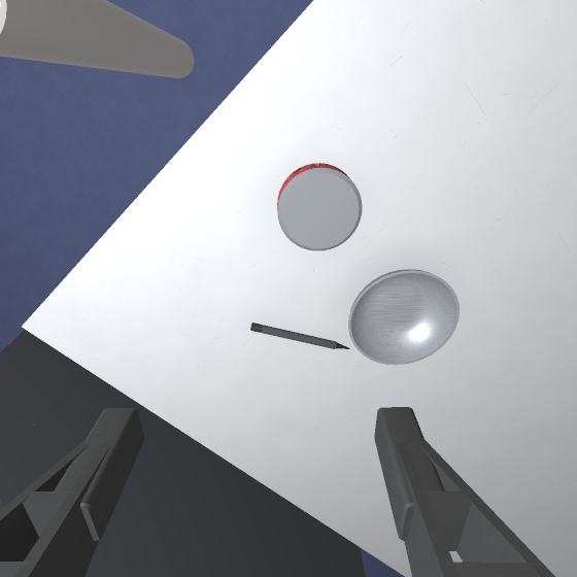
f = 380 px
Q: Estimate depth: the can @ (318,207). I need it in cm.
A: 37.5 cm.
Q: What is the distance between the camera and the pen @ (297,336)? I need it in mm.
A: 476 mm.
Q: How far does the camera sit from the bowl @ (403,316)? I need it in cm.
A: 47.4 cm.
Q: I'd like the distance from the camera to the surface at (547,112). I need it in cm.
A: 37.4 cm.
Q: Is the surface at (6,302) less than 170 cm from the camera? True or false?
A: True.
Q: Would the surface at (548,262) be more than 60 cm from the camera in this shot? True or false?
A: False.
